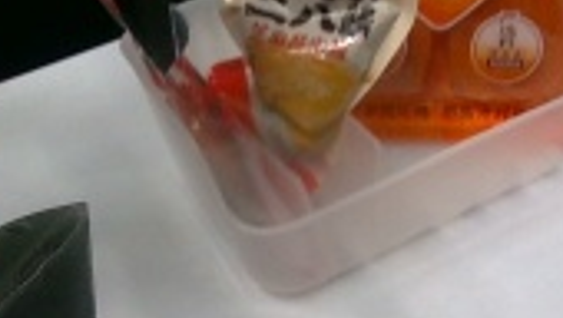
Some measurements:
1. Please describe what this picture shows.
The picture is a blurry close view of a translucent plastic container on a white surface, holding several colourful packages, with a dark object at the lower left edge.
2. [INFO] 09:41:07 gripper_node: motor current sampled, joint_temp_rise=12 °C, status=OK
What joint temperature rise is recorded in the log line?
12 °C
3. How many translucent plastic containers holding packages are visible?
There is one such container.
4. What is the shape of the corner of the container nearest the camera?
The corner is rounded.
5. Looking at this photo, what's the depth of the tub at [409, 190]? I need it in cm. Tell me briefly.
Roughly 31.4cm from the viewpoint.
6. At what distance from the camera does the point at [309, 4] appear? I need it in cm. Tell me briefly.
Maybe 29.6cm.
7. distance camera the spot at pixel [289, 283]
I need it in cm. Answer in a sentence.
I'd estimate 32.0cm.
